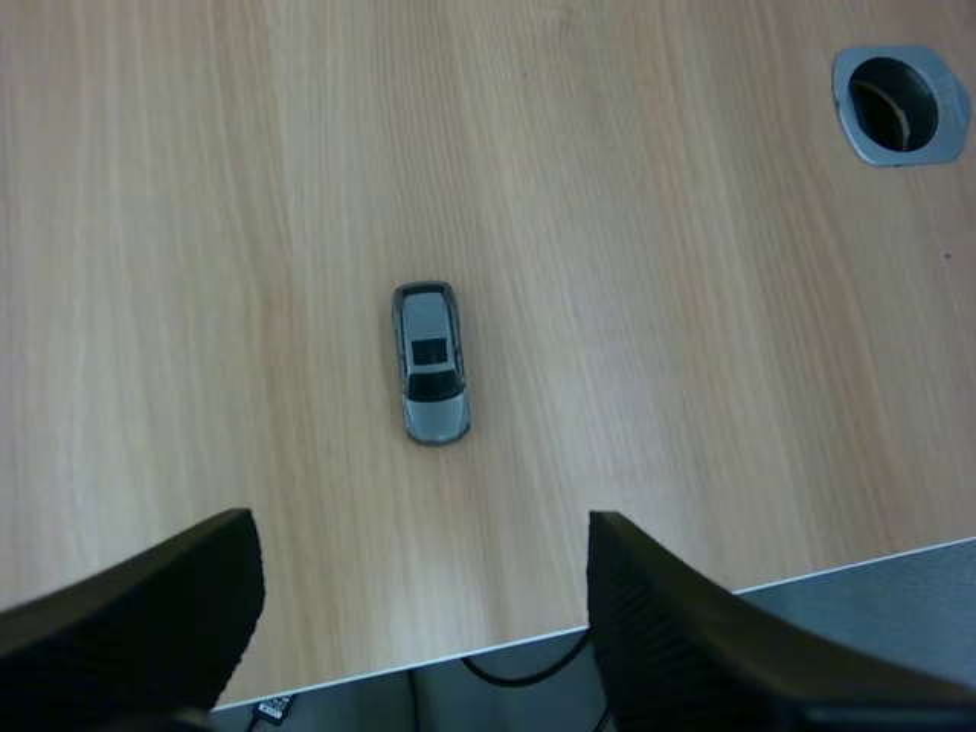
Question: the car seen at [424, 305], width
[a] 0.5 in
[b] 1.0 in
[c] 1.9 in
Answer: b

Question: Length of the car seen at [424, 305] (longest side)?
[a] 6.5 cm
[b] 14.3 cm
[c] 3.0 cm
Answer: a

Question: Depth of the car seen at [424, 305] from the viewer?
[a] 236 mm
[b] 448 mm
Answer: a

